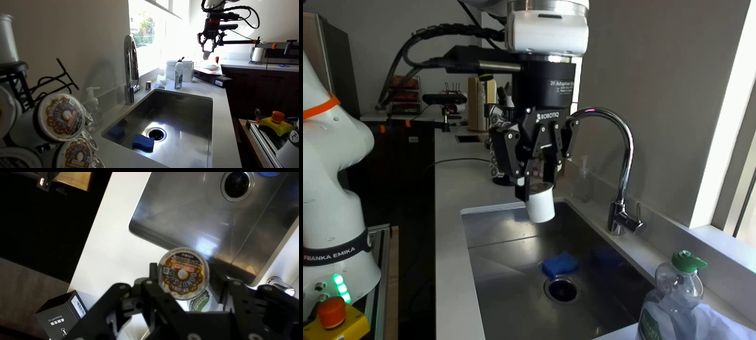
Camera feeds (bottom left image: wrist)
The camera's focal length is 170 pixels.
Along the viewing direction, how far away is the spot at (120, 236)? ~0.439 m.
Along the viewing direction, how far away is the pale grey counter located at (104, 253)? ~0.450 m.
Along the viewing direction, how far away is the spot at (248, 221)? ~0.626 m.
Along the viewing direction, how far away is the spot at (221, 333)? ~0.082 m.
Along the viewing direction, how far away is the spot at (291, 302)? ~0.103 m.
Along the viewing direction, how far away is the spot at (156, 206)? ~0.589 m.
